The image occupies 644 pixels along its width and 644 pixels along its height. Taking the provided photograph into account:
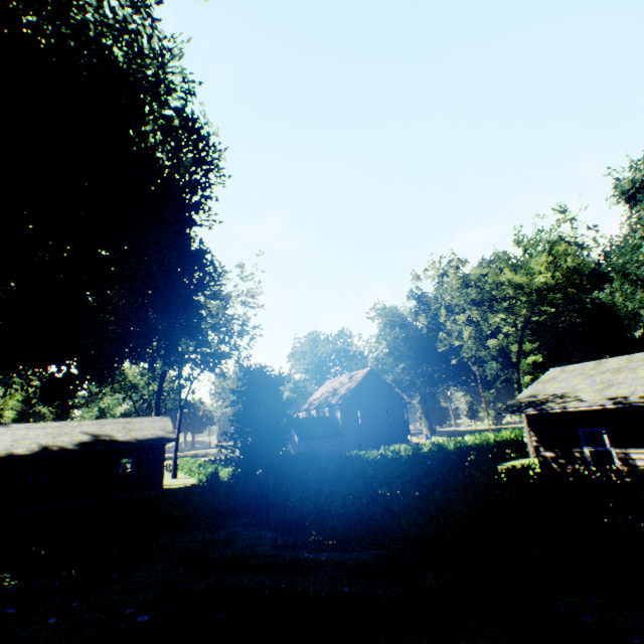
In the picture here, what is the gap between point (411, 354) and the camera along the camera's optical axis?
243ft

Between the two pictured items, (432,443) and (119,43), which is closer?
(119,43)

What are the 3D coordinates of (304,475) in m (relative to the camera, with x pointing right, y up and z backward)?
(-0.83, -7.23, -15.18)

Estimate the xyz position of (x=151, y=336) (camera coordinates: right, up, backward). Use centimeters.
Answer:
(-1424, -122, -2689)

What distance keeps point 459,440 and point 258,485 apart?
19.3m

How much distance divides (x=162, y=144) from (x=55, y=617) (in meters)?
16.4

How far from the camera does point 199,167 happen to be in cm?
1678

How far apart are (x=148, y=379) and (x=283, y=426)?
87.8 ft

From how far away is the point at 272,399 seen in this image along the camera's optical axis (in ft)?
54.5

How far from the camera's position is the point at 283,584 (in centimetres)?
546

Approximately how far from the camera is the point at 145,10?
9906 millimetres

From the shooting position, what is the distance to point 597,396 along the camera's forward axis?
43.3ft

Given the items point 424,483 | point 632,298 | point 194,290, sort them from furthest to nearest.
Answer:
1. point 632,298
2. point 194,290
3. point 424,483

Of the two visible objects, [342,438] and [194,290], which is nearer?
[194,290]

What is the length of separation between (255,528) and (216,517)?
4153 millimetres

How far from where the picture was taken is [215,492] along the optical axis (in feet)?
63.6

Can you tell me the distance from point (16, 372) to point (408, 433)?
40.2 meters

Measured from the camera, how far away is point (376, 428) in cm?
4022

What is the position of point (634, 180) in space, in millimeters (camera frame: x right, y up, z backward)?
(44725, 20238, -46094)

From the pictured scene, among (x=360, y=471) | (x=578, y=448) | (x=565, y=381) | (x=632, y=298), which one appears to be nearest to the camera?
(x=360, y=471)

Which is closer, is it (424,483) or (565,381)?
(424,483)

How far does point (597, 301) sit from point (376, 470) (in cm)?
5696

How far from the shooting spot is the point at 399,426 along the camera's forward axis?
42125 mm
